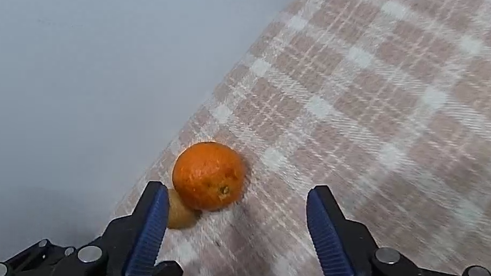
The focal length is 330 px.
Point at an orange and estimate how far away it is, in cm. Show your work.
Location: (208, 174)
Edges: (172, 176), (245, 176)
Size in pixels = 245 - 172 = 73 px
Real size ~ 4.0 cm
Depth = focal length * real size / size in pixels = 330 * 4.0 / 73 = 18.1 cm
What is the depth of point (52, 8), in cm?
14.2
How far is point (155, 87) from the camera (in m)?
0.201
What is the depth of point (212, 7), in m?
0.194
